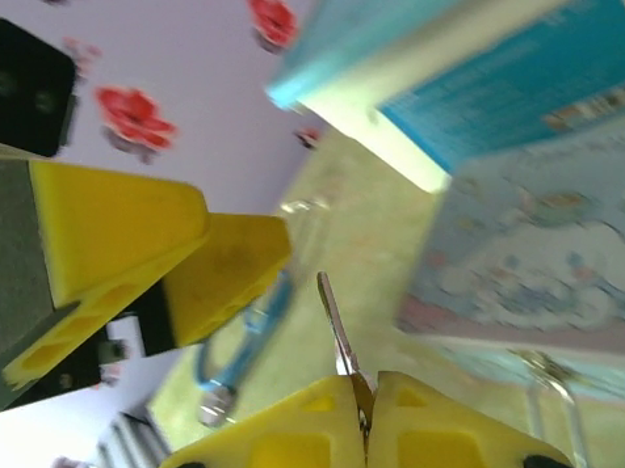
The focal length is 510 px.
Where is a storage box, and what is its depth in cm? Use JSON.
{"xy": [605, 253], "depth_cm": 23.2}
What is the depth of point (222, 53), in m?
0.784
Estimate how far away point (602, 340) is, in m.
0.209
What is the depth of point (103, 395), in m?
0.690
